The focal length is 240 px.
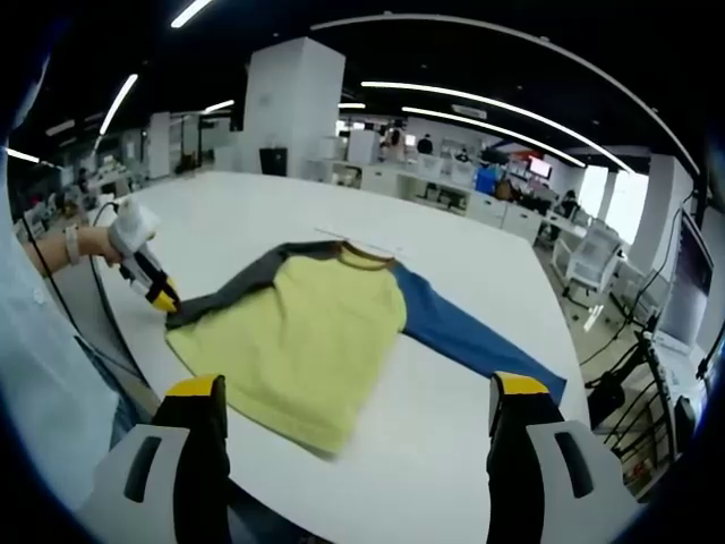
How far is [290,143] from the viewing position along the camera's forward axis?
2.65 meters

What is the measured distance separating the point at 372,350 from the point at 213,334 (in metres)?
0.24

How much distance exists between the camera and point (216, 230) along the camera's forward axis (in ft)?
2.06

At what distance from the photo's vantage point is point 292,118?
8.133ft

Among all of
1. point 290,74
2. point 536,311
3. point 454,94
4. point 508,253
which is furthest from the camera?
point 454,94

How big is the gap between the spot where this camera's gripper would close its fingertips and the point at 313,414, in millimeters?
146

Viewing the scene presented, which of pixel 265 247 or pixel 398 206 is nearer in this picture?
pixel 265 247

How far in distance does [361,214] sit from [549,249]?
4119 mm

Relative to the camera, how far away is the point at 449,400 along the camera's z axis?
26.3 centimetres

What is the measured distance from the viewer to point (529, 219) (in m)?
1.86

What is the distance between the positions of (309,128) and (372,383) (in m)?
3.32

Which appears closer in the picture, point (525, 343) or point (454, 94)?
point (525, 343)

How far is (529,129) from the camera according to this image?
14.065 feet

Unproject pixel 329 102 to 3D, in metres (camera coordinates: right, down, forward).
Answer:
(-0.412, -2.479, 2.839)

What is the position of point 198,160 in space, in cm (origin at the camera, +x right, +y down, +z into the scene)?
(-459.5, -327.2, 529.1)

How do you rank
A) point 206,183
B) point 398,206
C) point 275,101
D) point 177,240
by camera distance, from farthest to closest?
point 275,101
point 206,183
point 398,206
point 177,240

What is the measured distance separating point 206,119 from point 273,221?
702.3 cm

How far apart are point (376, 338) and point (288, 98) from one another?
10.568 ft

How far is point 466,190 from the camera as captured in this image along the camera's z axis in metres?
2.11

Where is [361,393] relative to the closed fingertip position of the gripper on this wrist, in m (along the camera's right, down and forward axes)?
(-0.006, 0.084, 0.125)

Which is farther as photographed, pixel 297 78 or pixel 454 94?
pixel 454 94

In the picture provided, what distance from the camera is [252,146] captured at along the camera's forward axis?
9.479ft

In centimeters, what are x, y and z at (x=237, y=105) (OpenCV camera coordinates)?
(-184.3, -256.8, 268.5)

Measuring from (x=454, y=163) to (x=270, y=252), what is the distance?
2302 mm

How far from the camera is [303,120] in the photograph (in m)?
2.61

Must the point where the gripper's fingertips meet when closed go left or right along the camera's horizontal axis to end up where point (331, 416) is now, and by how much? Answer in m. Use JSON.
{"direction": "left", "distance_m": 0.039}

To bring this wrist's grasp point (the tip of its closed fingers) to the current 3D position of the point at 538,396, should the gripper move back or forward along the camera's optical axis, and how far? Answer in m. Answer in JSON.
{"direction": "back", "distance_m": 0.058}
